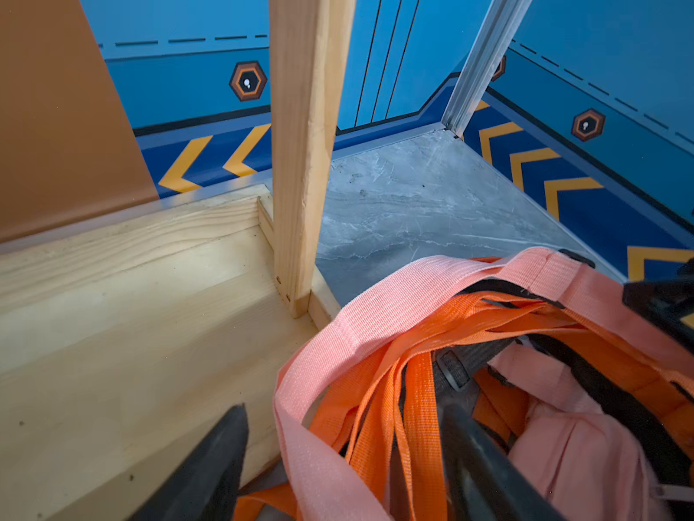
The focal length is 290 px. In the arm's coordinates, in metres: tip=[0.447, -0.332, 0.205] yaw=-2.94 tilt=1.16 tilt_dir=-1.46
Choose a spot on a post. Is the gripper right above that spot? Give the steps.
Post: pixel (310, 26)
Where the gripper would land: (302, 474)
Gap right in the picture ~ -0.028 m (as if seen from straight overhead; perspective puts the point's pixel right of the landing spot)
Gap up in the picture ~ 0.115 m
Picture right, in the arm's axes = (cos(yaw), sin(yaw)) = (cos(-2.94), sin(-2.94)) = (-0.980, -0.200)
Picture up, in the arm's axes = (-sin(yaw), cos(yaw)) = (0.200, -0.980)
Move = gap right * picture right + gap up * picture up = -0.028 * (-0.980, -0.200) + 0.115 * (0.200, -0.980) = (0.050, -0.107) m
New position = tip + move = (0.447, -0.332) + (0.050, -0.107) = (0.497, -0.439) m
Distance to move = sqrt(0.050**2 + (-0.107)**2) = 0.118 m
Lined up (within 0.02 m)? 0.118 >= 0.02, so no
